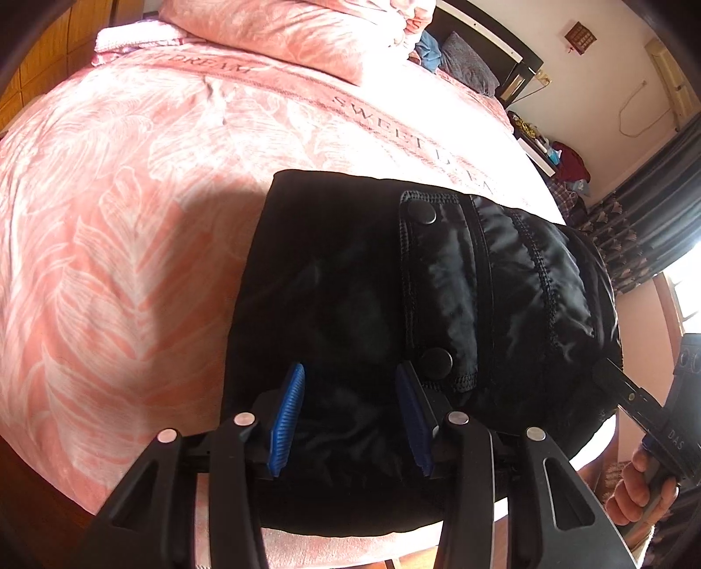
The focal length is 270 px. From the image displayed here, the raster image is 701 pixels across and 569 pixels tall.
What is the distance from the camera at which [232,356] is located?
0.123 meters

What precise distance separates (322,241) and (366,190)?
46mm

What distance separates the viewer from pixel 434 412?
83 millimetres

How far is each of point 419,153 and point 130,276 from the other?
1.449ft

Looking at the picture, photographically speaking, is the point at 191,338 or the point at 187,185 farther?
the point at 187,185

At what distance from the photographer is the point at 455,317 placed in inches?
4.89

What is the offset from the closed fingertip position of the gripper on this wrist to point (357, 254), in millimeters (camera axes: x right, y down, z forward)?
(4, -58, 11)

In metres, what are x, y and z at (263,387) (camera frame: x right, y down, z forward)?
(-0.039, 0.041, 0.112)

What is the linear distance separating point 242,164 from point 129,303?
17.7 centimetres

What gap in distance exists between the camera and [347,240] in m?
0.143

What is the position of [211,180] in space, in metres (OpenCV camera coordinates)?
(-0.135, -0.114, 0.220)

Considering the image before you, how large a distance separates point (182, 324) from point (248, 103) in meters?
0.325

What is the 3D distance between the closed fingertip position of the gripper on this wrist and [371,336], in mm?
19

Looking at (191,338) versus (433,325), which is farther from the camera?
(191,338)

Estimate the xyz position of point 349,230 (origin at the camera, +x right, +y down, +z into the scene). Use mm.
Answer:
(0, -37, 146)

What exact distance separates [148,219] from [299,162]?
0.173 metres

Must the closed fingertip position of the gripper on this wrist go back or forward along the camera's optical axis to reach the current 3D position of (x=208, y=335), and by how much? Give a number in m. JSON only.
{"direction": "forward", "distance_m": 0.042}

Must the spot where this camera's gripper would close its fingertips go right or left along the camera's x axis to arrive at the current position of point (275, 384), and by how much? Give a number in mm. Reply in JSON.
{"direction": "left", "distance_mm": 33}

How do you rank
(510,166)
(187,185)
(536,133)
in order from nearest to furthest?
(187,185), (510,166), (536,133)

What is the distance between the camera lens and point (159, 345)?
0.153 metres

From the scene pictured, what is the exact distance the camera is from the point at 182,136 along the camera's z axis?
0.225 m

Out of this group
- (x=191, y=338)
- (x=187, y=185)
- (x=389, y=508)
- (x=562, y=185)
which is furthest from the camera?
(x=562, y=185)

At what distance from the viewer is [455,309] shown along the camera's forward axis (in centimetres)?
12.5

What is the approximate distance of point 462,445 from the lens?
63 mm

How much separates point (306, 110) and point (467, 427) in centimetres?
42.6

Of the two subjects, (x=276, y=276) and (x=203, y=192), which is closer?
(x=276, y=276)

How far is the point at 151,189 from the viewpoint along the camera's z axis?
0.189 meters
